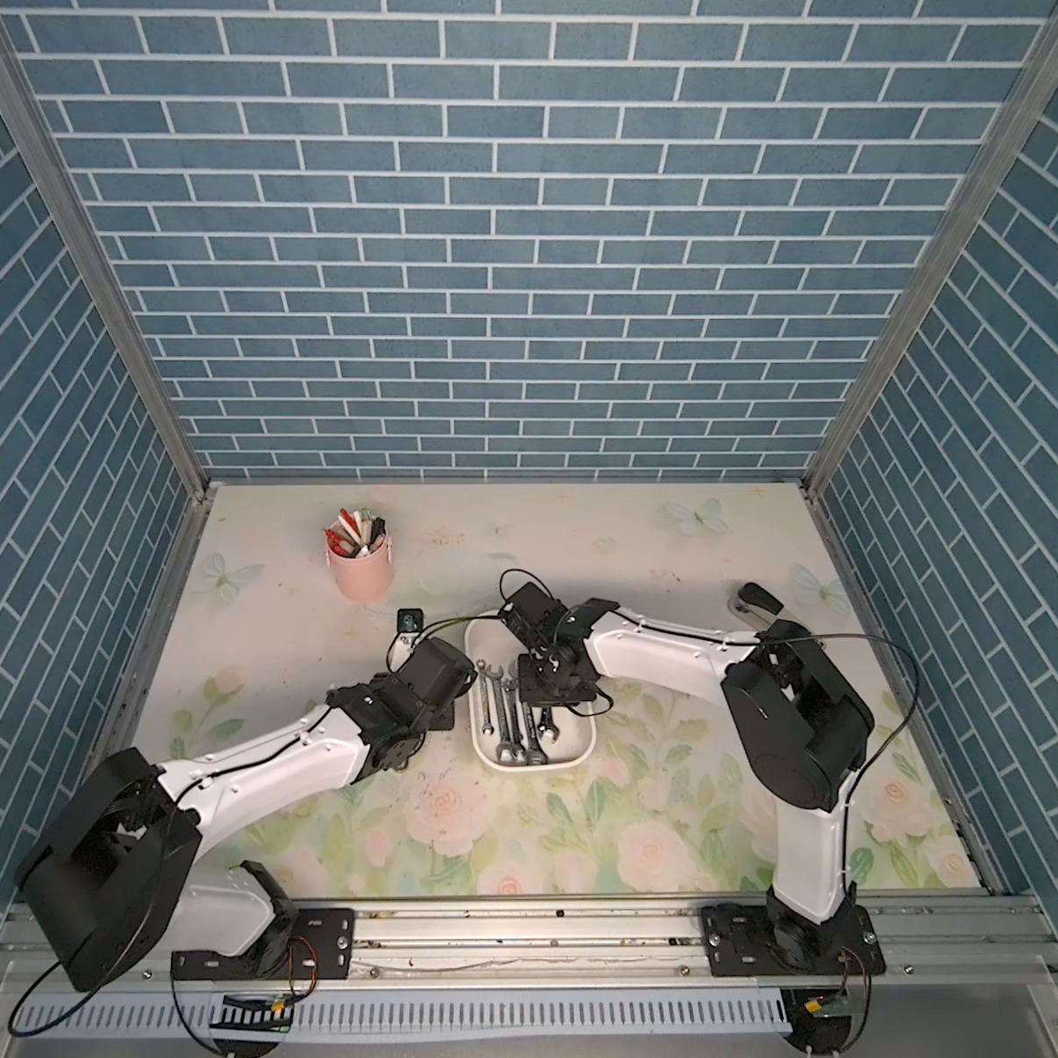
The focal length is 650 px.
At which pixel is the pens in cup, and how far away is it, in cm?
(358, 532), 103.2 cm
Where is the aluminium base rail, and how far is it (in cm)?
(537, 937), 76.6 cm
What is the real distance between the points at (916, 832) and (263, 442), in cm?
117.2
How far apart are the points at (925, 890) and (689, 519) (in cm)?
63.0
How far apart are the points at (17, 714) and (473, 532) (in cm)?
69.8
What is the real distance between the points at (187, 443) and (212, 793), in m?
0.87
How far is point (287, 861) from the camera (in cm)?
81.4
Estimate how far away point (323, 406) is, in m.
1.13
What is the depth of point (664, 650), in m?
0.61
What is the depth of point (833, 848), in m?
0.58
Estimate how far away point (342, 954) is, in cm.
74.1
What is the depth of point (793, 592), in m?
1.09
